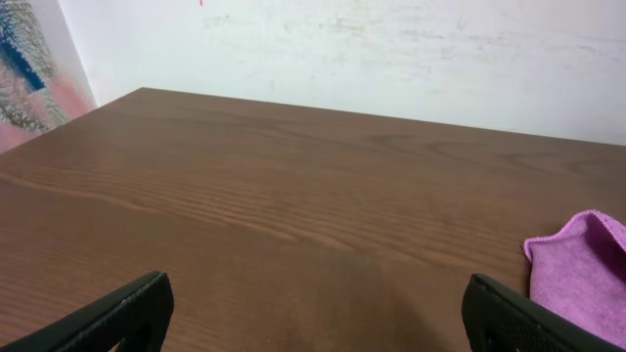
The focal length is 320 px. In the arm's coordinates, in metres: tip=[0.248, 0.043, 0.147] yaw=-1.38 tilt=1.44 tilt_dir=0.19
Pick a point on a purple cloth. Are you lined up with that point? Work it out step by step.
Purple cloth: at (577, 258)
Spot straight below the gripper: below the picture
Error right in the picture ≈ 0.273 m
Error up in the picture ≈ 0.160 m
Picture right, in the arm's axes = (cos(yaw), sin(yaw)) = (cos(-1.38), sin(-1.38)) = (0.190, -0.982)
Picture up, in the arm's axes = (-sin(yaw), cos(yaw)) = (0.982, 0.190)
Move = error right · picture right + error up · picture up = 0.273 · (0.190, -0.982) + 0.160 · (0.982, 0.190) = (0.209, -0.238) m
Target = tip + move = (0.248, 0.043) + (0.209, -0.238) = (0.457, -0.195) m
Length of the move = √(0.209² + (-0.238)²) = 0.317 m
Lined up (within 0.02 m)? 0.317 ≥ 0.02, so no
